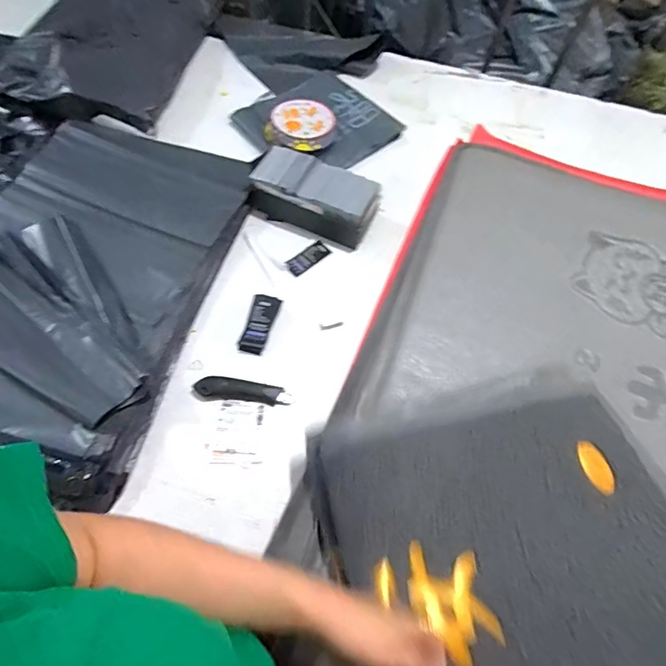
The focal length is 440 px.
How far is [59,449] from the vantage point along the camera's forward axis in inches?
23.45

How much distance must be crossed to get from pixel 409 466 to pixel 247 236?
51.1cm

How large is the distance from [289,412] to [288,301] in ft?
0.624

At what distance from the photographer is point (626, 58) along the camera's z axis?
5.322 ft

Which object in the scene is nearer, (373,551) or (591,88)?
(373,551)

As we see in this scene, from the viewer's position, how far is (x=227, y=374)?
2.321 feet

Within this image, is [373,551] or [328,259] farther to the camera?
[328,259]

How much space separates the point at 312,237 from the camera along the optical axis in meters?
0.830

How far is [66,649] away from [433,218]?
734 millimetres

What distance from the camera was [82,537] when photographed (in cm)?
35.3

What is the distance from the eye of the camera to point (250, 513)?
614 mm

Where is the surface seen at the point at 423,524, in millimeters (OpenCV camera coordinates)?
(101, 215, 496)

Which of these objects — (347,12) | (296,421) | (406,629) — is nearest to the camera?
(406,629)

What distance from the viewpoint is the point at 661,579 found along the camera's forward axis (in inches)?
18.52

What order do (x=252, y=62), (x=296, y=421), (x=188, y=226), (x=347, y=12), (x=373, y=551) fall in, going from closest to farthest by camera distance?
(x=373, y=551) < (x=296, y=421) < (x=188, y=226) < (x=252, y=62) < (x=347, y=12)

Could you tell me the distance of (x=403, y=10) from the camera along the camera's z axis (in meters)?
1.554

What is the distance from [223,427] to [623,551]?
52.3 cm

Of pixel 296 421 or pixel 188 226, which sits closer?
pixel 296 421

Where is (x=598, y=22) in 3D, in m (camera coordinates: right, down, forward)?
(0.842, -0.985, 1.409)

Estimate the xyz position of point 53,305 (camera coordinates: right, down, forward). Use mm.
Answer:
(-432, -42, 684)

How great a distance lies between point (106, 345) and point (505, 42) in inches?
60.36

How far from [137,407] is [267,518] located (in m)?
0.245

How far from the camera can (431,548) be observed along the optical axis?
0.489m
